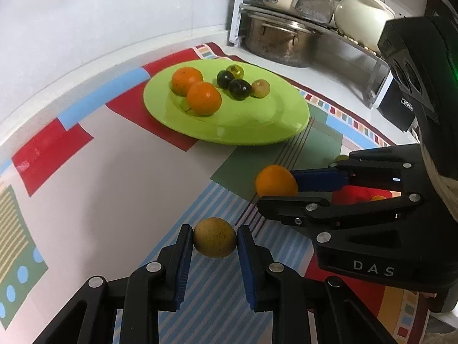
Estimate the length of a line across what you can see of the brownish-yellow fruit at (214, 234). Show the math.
Actual size ≈ 2.5 cm
Opposite edges: (214, 217), (214, 257)
Size in pixels = 257 - 217 = 40 px
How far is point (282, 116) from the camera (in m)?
0.226
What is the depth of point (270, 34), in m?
0.337
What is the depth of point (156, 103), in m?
0.210
